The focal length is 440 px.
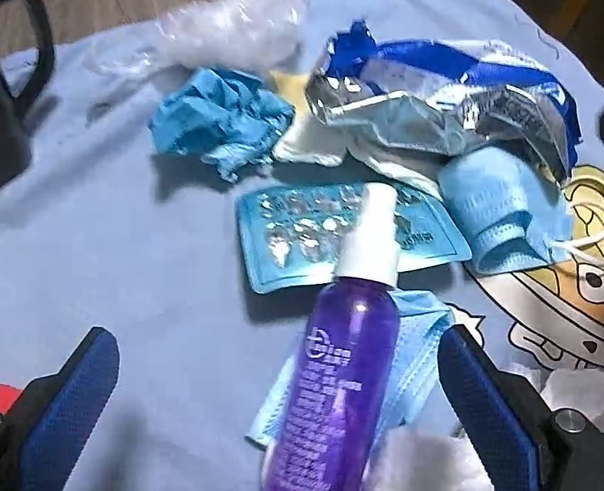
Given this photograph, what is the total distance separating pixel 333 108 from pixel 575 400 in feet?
0.55

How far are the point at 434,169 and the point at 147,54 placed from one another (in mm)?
168

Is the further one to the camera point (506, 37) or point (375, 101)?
point (506, 37)

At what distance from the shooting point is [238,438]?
0.516 ft

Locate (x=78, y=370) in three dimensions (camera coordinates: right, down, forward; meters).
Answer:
(-0.050, 0.029, 0.087)

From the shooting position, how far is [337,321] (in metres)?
0.14

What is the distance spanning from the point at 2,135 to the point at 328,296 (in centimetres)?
18.0

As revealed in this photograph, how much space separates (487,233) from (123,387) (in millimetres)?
169

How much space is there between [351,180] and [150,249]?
103mm

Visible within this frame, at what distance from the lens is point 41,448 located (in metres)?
0.07

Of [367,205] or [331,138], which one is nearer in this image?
[367,205]

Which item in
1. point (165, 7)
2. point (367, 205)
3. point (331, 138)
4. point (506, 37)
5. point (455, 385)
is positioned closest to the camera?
point (455, 385)

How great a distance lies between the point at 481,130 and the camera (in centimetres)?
18.9

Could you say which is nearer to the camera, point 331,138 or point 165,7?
point 331,138

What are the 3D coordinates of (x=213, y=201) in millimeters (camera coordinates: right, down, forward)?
(-44, -21, 212)

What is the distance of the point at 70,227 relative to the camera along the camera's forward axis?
197mm

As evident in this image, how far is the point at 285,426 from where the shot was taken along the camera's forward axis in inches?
5.34

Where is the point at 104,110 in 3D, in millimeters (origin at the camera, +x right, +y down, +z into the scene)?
(-117, -79, 231)

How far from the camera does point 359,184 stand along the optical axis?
21.2 cm

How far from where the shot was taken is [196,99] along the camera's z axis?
7.49 inches

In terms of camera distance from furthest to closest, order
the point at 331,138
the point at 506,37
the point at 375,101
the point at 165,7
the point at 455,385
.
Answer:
the point at 165,7
the point at 506,37
the point at 331,138
the point at 375,101
the point at 455,385

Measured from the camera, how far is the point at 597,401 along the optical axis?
0.15m

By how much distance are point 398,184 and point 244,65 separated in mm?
106
